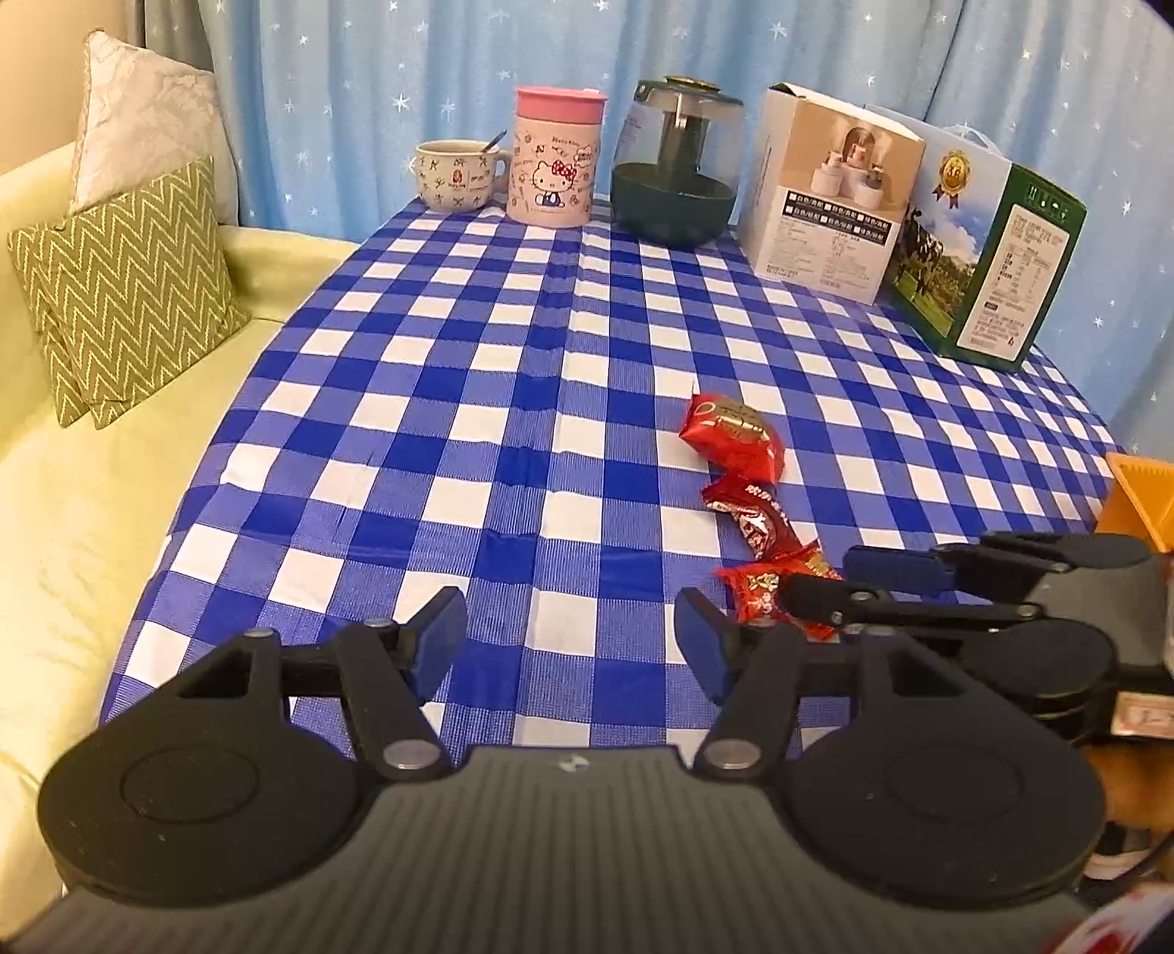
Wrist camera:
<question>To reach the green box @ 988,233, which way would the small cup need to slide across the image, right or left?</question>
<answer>Right.</answer>
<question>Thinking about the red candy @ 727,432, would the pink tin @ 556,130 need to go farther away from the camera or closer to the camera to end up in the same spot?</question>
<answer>Closer.</answer>
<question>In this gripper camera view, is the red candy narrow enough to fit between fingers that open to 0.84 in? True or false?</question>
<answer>False.</answer>
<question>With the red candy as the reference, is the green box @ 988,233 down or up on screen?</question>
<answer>Up.</answer>
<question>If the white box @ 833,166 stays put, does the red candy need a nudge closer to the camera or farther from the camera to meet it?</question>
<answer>Farther.</answer>
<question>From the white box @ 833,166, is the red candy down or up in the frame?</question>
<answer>Down.</answer>
